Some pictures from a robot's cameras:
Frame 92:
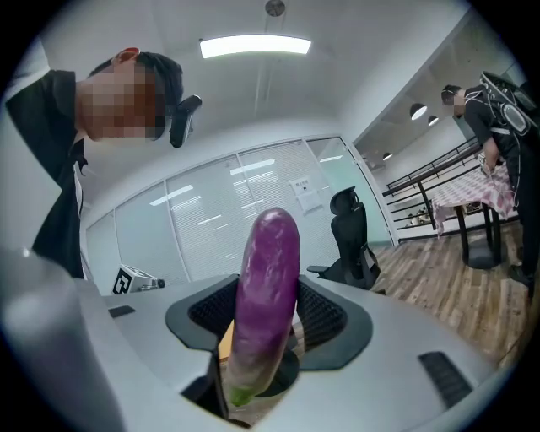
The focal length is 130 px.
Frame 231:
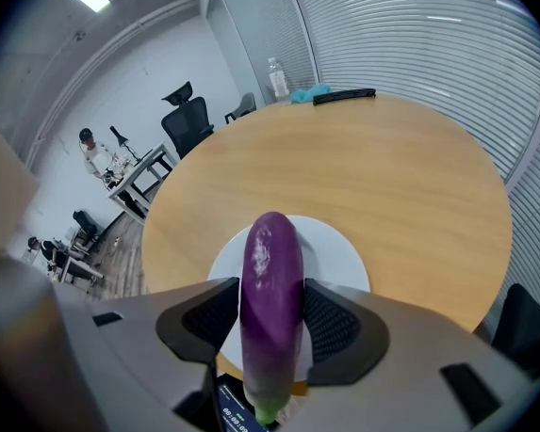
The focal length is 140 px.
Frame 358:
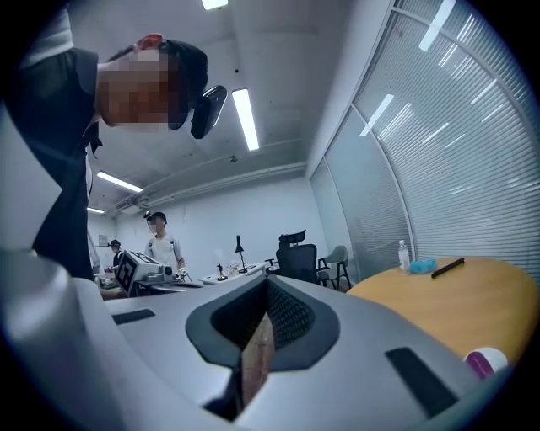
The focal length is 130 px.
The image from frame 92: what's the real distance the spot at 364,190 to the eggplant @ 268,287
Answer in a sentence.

Measured point to point, the spot at 364,190 and the eggplant @ 268,287 are 2.56 m apart.

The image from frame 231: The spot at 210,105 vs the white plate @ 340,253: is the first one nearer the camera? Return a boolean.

False

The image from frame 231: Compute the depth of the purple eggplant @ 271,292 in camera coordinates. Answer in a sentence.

Measured from the camera, the purple eggplant @ 271,292 is 0.08 m away.

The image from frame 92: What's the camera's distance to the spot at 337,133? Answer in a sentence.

The spot at 337,133 lies at roughly 2.15 m from the camera.

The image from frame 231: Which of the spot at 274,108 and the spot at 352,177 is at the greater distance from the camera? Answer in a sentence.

Checking the spot at 274,108 against the spot at 352,177, the farther from the camera turns out to be the spot at 274,108.

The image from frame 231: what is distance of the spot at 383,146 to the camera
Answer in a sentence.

The spot at 383,146 appears at a camera distance of 0.19 m.

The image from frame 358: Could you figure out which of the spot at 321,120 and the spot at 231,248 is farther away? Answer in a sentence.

Looking at the spot at 321,120 and the spot at 231,248, the one further back is the spot at 231,248.

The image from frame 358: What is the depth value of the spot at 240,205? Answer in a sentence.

The estimated depth of the spot at 240,205 from the camera is 3.30 m.

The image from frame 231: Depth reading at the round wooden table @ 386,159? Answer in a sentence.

The round wooden table @ 386,159 has a depth from the camera of 0.18 m.

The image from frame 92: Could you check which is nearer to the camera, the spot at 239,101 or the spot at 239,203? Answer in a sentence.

Looking at the spot at 239,101 and the spot at 239,203, the camera sits closer to the spot at 239,203.

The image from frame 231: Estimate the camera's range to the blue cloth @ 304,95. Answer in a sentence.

The camera sees the blue cloth @ 304,95 at a depth of 0.51 m.

